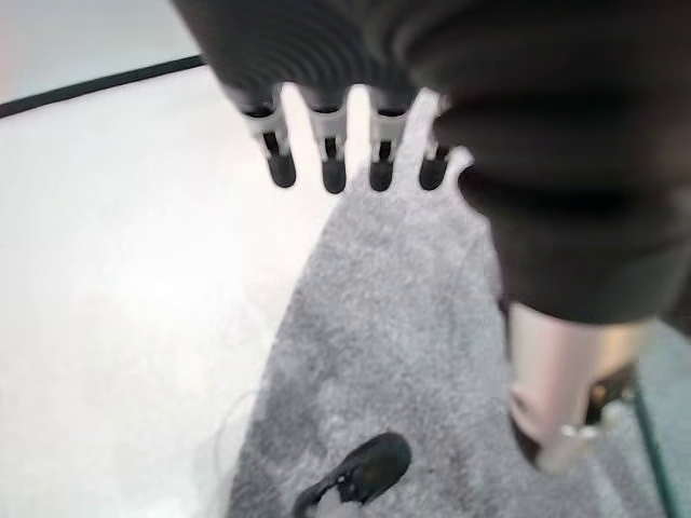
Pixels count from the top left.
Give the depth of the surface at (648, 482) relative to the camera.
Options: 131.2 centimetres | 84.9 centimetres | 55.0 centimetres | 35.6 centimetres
55.0 centimetres
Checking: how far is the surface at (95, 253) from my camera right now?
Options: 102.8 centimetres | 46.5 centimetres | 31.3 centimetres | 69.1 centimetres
69.1 centimetres
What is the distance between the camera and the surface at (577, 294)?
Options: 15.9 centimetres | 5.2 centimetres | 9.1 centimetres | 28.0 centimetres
5.2 centimetres
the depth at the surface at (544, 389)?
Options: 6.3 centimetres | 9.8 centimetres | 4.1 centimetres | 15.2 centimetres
6.3 centimetres
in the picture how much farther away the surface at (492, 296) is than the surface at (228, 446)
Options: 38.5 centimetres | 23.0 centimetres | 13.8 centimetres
13.8 centimetres
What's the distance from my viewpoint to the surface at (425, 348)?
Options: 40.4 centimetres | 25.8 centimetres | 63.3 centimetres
63.3 centimetres
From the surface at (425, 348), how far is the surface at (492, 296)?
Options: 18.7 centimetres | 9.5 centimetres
18.7 centimetres
